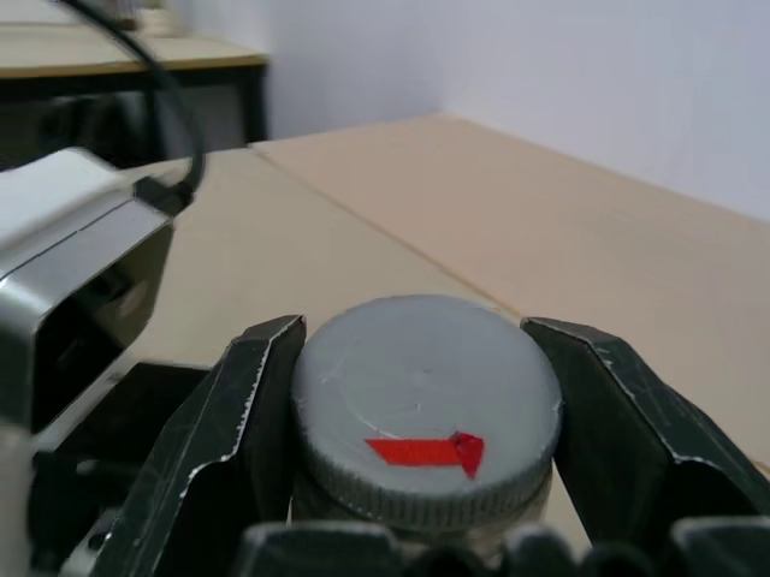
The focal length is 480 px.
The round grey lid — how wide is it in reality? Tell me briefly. Approximately 4.3cm.
